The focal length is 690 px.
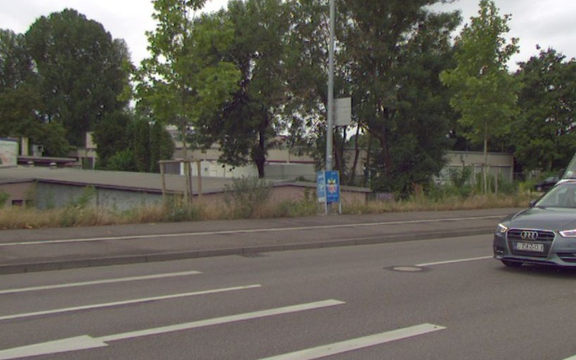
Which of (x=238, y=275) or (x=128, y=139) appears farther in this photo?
(x=128, y=139)

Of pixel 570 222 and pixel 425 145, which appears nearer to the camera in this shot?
pixel 570 222

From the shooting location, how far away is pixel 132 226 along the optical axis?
15129 millimetres

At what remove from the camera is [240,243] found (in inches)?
522

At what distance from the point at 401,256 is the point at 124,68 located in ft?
29.3

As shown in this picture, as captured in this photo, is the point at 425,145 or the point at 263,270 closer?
the point at 263,270

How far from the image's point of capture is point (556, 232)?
33.7 feet

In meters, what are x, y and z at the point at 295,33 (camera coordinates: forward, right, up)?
(42.85, 0.45, 8.75)

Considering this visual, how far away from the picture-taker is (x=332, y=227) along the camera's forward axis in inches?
651

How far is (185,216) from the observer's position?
667 inches

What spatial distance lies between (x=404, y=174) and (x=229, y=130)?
40.6 ft

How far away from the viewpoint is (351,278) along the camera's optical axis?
9.61 meters

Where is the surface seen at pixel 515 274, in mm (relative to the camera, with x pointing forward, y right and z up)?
(10157, 3332, -1324)

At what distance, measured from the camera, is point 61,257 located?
35.8 ft

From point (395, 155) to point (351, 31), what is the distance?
738 centimetres

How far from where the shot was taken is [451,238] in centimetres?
1598

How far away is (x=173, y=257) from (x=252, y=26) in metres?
35.4

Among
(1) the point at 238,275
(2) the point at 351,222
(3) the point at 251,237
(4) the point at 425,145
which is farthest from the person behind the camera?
(4) the point at 425,145

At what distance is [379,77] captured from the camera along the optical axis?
133 feet

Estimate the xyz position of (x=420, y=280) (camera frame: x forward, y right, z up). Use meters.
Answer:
(9.55, 1.83, -1.33)

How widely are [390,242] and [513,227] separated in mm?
4523

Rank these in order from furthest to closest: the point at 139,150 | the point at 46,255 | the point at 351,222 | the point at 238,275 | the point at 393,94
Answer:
the point at 139,150
the point at 393,94
the point at 351,222
the point at 46,255
the point at 238,275

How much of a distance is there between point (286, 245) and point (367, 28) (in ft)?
95.0
